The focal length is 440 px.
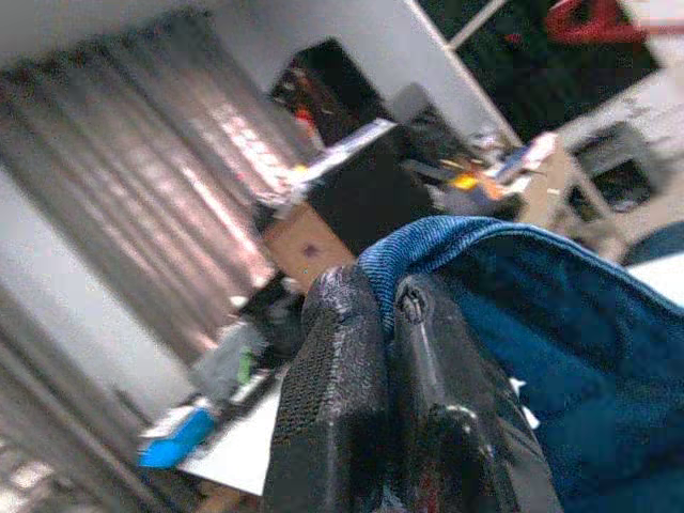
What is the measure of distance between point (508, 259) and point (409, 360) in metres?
0.054

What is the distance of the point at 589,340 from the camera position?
4.55 inches

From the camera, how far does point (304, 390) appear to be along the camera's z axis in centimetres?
6.4

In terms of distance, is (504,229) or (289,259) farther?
(289,259)

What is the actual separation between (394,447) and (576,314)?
7.4cm

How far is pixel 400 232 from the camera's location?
9.9cm

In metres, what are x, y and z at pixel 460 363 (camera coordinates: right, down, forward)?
(0.017, 0.015, 0.065)

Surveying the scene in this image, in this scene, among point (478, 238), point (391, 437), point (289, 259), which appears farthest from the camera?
point (289, 259)

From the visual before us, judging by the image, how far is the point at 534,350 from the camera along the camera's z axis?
0.391 feet

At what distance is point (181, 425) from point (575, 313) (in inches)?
50.13

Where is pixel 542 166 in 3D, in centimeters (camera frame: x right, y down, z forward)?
(54.6, -27.0, 118.3)

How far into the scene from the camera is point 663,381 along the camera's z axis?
11.2cm

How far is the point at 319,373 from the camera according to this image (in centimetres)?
6.4

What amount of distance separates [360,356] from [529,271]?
6.5 cm

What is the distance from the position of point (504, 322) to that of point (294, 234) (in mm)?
763

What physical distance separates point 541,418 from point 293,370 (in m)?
0.091

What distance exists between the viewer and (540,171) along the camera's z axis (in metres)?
1.166

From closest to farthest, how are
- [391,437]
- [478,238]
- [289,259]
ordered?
[391,437]
[478,238]
[289,259]

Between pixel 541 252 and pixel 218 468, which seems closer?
pixel 541 252

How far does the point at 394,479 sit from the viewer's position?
6.5cm

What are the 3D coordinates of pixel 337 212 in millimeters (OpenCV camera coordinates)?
(-15, -96, 811)

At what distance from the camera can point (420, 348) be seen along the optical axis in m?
0.068
